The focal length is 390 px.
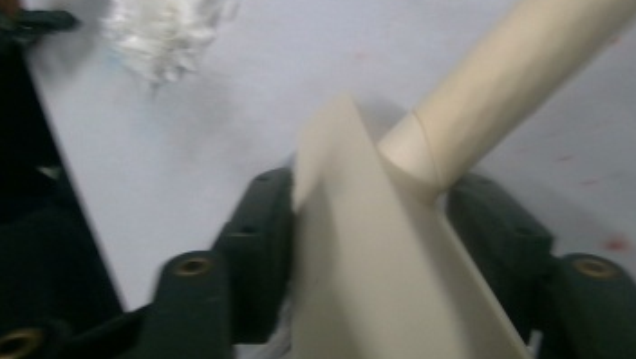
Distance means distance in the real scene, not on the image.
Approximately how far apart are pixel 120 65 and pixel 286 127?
190 mm

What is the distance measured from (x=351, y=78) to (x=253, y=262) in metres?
0.135

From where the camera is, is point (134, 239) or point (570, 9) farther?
point (134, 239)

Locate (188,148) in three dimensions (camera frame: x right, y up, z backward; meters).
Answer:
(-0.076, 0.018, -0.236)

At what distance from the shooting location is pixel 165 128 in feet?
0.836

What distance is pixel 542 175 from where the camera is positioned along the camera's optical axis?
130mm

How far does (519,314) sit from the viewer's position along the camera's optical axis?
7.2 centimetres

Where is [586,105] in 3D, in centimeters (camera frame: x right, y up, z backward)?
(9.3, 2.6, -13.1)

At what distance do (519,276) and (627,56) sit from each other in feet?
0.356

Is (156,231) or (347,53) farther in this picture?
(156,231)

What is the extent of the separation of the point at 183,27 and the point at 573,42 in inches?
9.68

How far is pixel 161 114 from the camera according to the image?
0.862 ft

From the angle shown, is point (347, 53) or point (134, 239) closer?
point (347, 53)

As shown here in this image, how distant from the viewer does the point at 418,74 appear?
0.170 meters

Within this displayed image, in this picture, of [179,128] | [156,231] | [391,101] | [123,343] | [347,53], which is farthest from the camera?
[179,128]

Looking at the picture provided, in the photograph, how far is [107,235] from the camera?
251mm

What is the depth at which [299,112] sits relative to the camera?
199 millimetres

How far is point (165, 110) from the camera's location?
0.262 meters

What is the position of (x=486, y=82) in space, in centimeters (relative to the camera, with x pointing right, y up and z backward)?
(3.6, 2.1, -8.2)

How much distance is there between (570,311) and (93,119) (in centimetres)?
33.4

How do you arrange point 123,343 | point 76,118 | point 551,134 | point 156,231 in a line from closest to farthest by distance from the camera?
point 123,343, point 551,134, point 156,231, point 76,118

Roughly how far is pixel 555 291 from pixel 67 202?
0.427m

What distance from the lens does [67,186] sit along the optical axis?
0.400 m
